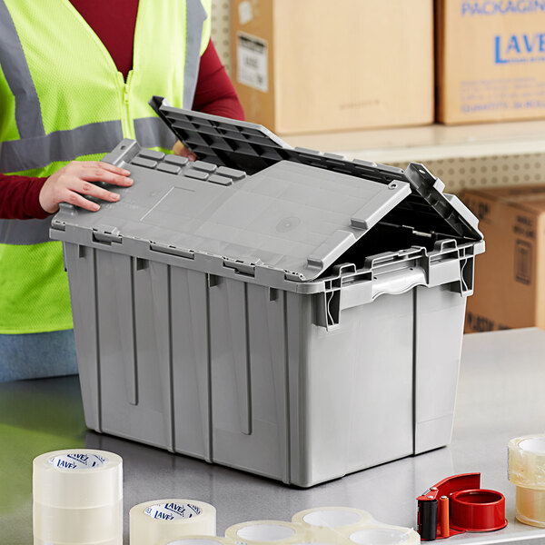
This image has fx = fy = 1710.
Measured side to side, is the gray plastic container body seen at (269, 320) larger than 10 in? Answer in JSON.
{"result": true}
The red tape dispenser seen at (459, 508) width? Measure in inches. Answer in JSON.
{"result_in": 3.1}
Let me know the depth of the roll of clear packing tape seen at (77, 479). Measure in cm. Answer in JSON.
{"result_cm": 217.5}
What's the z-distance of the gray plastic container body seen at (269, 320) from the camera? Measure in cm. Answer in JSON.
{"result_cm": 238.2}
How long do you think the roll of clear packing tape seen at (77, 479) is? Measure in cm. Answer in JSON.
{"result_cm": 11.4}
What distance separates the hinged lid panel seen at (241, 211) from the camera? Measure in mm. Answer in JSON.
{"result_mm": 2479}
